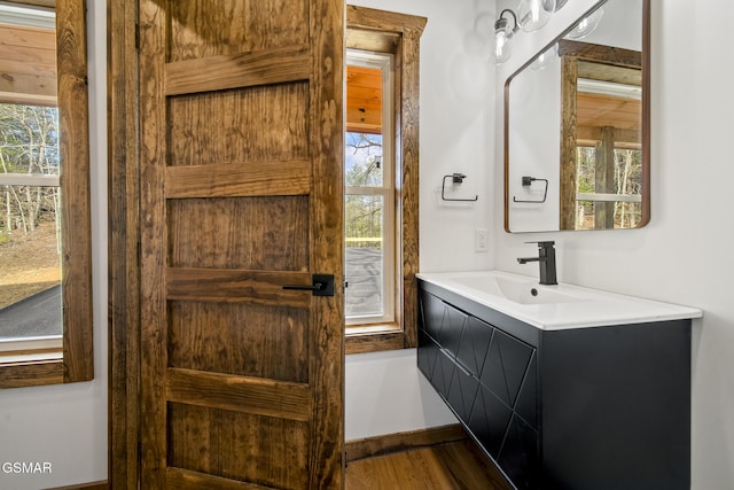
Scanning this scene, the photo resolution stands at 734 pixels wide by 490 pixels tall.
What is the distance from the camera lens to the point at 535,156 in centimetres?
158

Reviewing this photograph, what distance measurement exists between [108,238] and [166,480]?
3.38 ft

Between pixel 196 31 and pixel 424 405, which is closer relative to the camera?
pixel 196 31

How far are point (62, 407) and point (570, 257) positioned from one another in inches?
90.0

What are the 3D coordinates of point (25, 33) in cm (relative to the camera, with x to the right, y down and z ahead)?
(-149, -92, 139)

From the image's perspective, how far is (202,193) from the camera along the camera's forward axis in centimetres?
125

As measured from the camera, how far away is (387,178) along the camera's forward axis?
6.07ft

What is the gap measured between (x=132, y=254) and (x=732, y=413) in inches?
80.8

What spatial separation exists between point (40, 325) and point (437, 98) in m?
2.23

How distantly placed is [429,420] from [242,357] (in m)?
1.13

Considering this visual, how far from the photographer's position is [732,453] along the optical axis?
862 mm

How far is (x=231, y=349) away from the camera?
49.7 inches

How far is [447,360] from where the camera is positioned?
1401 mm

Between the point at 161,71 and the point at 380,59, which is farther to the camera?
the point at 380,59

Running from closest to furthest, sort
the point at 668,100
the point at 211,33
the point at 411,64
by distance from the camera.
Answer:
the point at 668,100, the point at 211,33, the point at 411,64

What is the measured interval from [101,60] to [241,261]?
1084 mm

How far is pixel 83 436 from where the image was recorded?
138 cm

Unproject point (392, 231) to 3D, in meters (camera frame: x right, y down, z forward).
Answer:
(0.15, -0.08, 1.85)

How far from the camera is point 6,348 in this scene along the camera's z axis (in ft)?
4.58

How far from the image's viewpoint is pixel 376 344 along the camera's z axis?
1.71m

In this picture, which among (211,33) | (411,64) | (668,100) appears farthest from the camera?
(411,64)

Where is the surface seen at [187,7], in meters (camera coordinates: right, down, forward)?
(-0.72, -0.95, 1.27)

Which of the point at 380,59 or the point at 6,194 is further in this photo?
the point at 380,59
